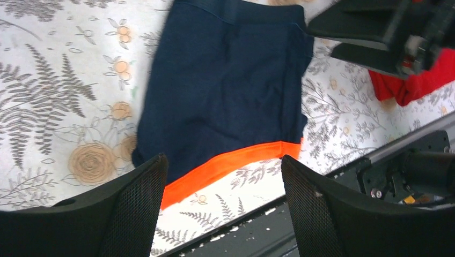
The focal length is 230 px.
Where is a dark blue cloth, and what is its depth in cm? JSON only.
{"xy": [234, 54], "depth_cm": 24.9}
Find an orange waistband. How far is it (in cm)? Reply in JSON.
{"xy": [228, 161], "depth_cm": 25.1}
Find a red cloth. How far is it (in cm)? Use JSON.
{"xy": [408, 90], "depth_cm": 31.4}
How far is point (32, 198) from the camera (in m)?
0.204
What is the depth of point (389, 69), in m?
0.240
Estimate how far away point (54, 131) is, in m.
0.210
